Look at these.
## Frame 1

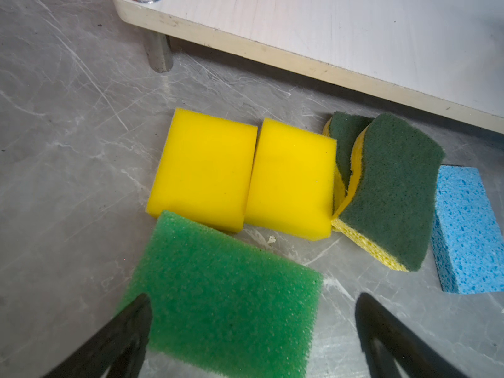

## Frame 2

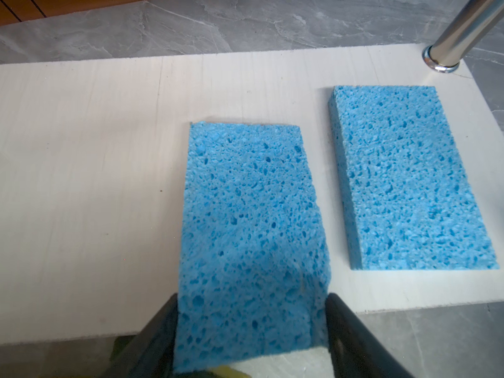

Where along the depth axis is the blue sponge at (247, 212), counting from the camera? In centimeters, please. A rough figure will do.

11 centimetres

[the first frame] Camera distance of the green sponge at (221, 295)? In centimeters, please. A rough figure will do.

13 centimetres

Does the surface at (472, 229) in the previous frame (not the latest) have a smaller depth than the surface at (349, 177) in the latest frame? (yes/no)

no

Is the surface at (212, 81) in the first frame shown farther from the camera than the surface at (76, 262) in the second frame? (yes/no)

yes

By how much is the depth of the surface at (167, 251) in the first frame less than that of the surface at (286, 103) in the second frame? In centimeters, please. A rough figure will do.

4 centimetres

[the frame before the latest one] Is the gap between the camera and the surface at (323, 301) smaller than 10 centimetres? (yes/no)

no

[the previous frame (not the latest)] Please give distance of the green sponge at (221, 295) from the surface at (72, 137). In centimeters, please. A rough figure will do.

18 centimetres

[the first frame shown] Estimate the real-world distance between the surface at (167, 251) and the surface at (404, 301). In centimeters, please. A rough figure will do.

21 centimetres

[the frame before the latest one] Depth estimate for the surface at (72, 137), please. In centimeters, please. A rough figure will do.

18 centimetres

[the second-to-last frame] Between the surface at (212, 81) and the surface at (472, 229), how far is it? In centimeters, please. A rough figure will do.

31 centimetres

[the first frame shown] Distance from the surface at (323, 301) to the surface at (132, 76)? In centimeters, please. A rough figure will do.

26 centimetres

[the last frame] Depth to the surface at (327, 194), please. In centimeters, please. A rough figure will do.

15 centimetres

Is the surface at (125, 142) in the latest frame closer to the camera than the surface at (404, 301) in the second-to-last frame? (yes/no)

yes

